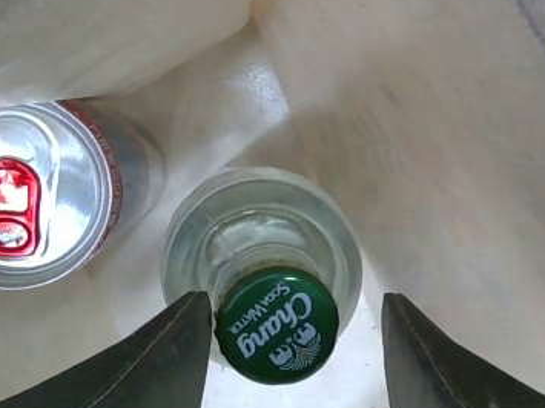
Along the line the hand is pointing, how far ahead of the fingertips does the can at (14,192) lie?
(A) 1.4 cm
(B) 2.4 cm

B

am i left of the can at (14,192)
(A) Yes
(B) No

B

